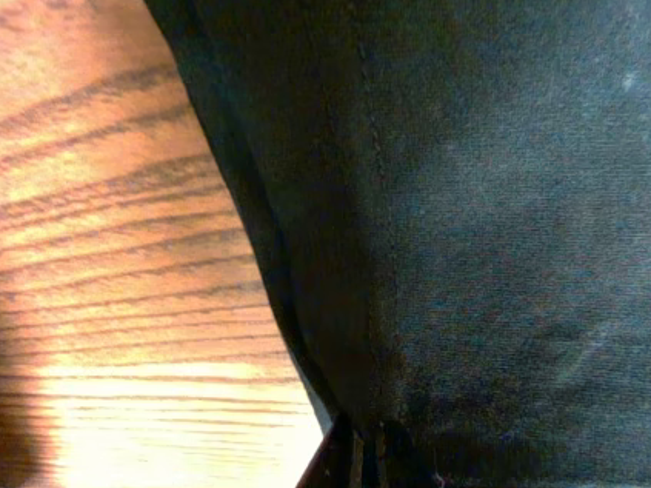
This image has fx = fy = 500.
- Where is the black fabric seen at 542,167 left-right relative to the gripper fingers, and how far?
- With respect to the gripper tips, the lateral displacement of the black fabric seen at 542,167 is 0.032 metres to the right.
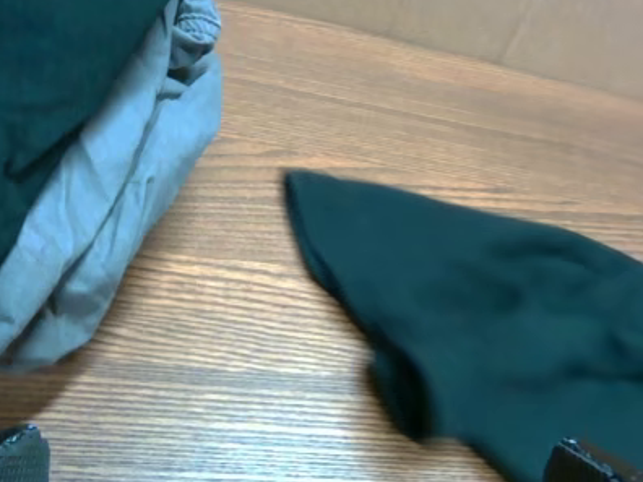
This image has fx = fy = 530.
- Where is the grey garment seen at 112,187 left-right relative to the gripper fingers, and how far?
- With respect to the gripper tips, the lateral displacement of the grey garment seen at 112,187 is 0.067 metres to the left.
